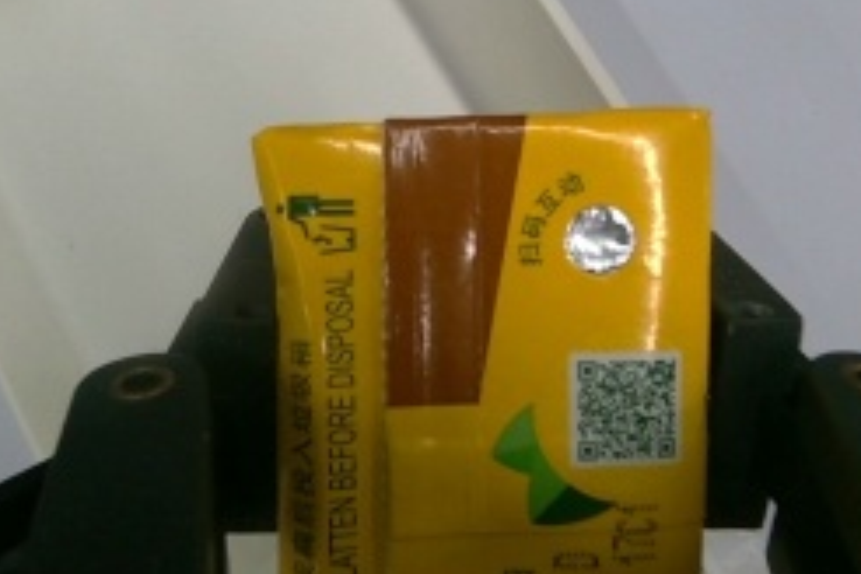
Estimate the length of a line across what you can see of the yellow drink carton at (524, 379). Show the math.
Real size ≈ 4.2 cm
Edge pixels: (281, 379), (705, 379)
Size in pixels = 705 - 281 = 424 px
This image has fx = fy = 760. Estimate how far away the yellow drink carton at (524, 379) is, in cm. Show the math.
Depth = focal length · real size / size in pixels = 760 · 4.2 / 424 = 7.5 cm
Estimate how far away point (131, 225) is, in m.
0.282
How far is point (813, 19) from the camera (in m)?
0.295
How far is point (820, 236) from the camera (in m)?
0.280
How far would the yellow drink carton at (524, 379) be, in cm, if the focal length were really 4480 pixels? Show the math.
Depth = focal length · real size / size in pixels = 4480 · 4.2 / 424 = 44.4 cm
